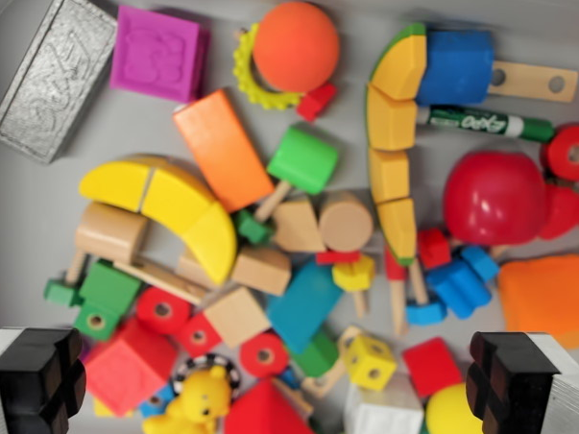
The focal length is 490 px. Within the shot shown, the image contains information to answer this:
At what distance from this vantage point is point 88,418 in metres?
0.48

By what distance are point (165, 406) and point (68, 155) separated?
0.817ft

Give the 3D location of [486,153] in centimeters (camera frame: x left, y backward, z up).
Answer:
(-14.9, -36.8, 4.9)

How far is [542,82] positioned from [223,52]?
0.845ft

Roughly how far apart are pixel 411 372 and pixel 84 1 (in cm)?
40.6

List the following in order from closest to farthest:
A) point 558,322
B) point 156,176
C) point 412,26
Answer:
point 412,26 → point 156,176 → point 558,322

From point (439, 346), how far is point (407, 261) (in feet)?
0.41

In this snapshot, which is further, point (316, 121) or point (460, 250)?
point (460, 250)

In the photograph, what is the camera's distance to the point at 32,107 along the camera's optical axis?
14.71 inches

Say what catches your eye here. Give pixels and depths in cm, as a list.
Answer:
- yellow die (371, 361): 42.8 cm
- bin (22, 224): 42.6 cm

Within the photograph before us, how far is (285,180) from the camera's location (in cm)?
39.2

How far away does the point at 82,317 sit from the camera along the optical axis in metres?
0.42

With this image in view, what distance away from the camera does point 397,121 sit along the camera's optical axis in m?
0.36

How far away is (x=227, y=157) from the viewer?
0.39 meters

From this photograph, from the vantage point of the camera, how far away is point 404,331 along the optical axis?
449mm

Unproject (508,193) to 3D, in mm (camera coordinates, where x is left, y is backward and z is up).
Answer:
(-159, -352, 17)

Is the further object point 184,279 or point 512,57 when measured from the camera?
point 184,279

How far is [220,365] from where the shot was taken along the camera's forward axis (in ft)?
1.50
